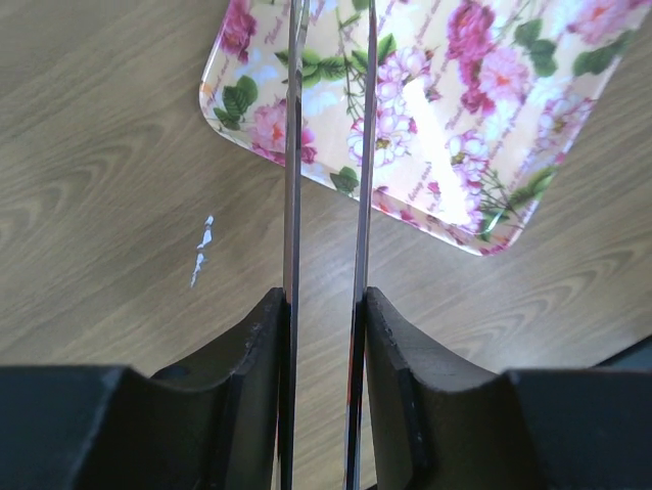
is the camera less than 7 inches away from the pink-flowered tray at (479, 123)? No.
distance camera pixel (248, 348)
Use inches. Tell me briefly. About 3.5 inches.
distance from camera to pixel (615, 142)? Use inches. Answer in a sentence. Its depth is about 10.4 inches.
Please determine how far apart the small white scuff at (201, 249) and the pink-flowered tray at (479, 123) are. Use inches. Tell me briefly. Around 7.6 inches.
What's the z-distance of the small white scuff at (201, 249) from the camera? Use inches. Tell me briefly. Somewhere near 10.1 inches.
